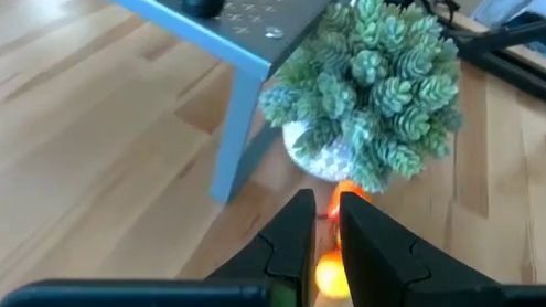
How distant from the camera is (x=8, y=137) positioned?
26.2 centimetres

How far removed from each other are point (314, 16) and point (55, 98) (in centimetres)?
21.9

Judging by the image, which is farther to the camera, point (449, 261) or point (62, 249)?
point (62, 249)

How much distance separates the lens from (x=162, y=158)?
0.285 m

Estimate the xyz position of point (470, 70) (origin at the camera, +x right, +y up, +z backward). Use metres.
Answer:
(0.301, 0.127, -0.524)

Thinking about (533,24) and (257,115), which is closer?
(257,115)

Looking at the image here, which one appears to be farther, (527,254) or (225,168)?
(527,254)

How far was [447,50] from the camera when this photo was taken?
0.237 m

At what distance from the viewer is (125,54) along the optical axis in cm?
34.7

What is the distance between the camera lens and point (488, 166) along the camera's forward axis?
1.265 ft

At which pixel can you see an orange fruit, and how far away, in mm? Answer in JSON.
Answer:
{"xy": [328, 274], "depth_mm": 237}

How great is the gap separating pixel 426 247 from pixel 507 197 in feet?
1.199

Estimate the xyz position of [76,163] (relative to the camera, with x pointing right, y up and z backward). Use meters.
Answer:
(-0.140, -0.007, -0.263)

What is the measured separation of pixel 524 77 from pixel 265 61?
53.3 cm

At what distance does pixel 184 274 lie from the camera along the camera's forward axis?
0.764 feet

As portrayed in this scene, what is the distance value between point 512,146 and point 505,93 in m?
0.127

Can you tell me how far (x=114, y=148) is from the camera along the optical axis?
0.279 metres

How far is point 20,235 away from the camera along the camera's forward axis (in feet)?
0.734
